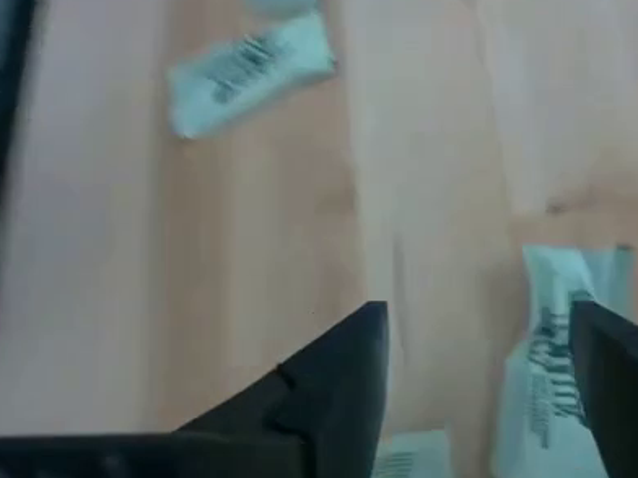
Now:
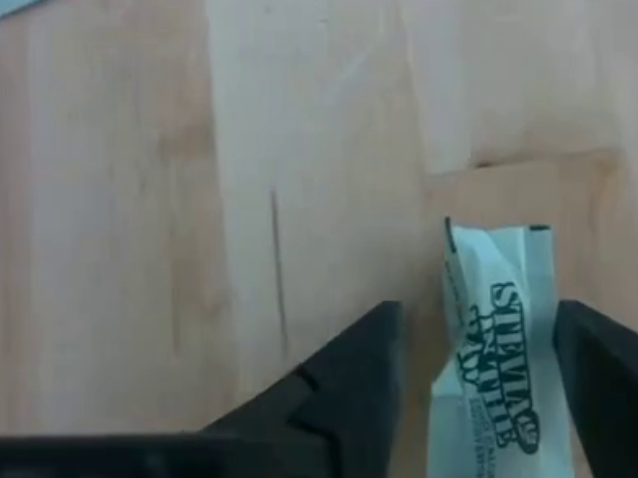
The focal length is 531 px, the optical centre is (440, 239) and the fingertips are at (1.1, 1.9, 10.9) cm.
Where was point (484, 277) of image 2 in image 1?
[560, 286]
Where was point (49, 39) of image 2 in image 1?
[250, 138]
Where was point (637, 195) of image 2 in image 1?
out of view
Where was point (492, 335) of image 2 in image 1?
[565, 328]
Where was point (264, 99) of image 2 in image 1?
[393, 166]
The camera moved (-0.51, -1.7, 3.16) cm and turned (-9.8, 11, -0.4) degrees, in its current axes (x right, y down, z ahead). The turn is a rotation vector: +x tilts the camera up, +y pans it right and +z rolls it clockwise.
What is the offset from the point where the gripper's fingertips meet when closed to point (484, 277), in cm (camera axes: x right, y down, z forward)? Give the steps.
In image 1: (560, 286)
Lens distortion: small
Corrected for the turn = (560, 286) rotated by (9.8, -11, 0.4) degrees = (456, 195)
Parallax in y = 195 - 277 = -82 px
Pixels from centre = 195 - 239 = -44 px
Depth = (focal length * move down - pixels from centre * move ahead) / parallax = (531 * (-1.7) - (-44) * 3.16) / (-82) = (-902.7 - (-139.04)) / (-82) = -763.66 / (-82) = 9.3 cm
Right of the camera = (x - centre x) * depth / focal length = (484 - 440) * 9.3 / 531 = 0.8 cm
Down from the camera = (y - centre y) * depth / focal length = (277 - 239) * 9.3 / 531 = 0.7 cm
From the fingertips = (right, down, depth) - fingertips = (0.8, 0.7, 9.3) - (1.1, 1.9, 10.9) = (-0.3, -1.2, -1.6) cm
Between the fingers? maybe
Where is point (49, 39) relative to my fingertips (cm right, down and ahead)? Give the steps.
In image 1: (250, 138)
Lens distortion: small
Corrected for the turn = (250, 138) rotated by (9.8, -11, 0.4) degrees = (112, 22)
Parallax in x = 112 - 49 = 63 px
Pixels from centre = 112 - 440 = -328 px
Depth = (focal length * move right - pixels from centre * move ahead) / parallax = (531 * (-0.51) - (-328) * 3.16) / 63 = (-270.81 - (-1036.48)) / 63 = 765.67 / 63 = 12.2 cm
Right of the camera ≈ -9.1 cm
Down from the camera ≈ -4.7 cm
From the fingertips = (right, down, depth) - fingertips = (-9.1, -4.7, 12.2) - (1.1, 1.9, 10.9) = (-10.2, -6.6, 1.3) cm
Between the fingers? no
